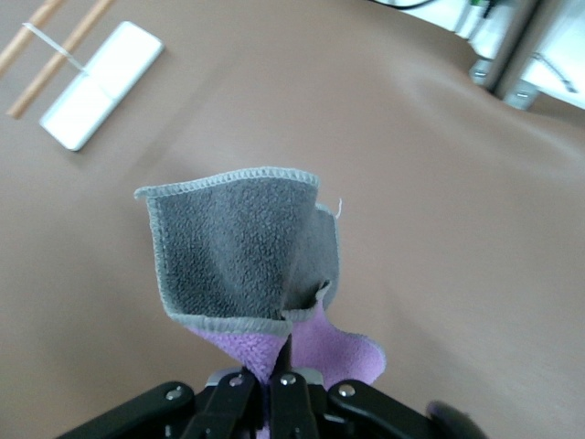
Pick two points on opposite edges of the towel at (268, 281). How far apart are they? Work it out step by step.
Real size ≈ 9.1 cm
Edge pixels: (164, 308), (338, 264)
Size in the image = √((338 - 164)² + (308 - 264)²) = 179 px
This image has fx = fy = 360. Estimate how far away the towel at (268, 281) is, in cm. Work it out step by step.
Depth = focal length × real size / size in the image = 360 × 9.1 / 179 = 18.3 cm
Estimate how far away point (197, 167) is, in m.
0.532
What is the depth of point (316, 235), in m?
0.183
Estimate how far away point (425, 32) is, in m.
0.498
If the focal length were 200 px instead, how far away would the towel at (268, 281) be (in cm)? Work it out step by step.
Depth = focal length × real size / size in the image = 200 × 9.1 / 179 = 10.2 cm
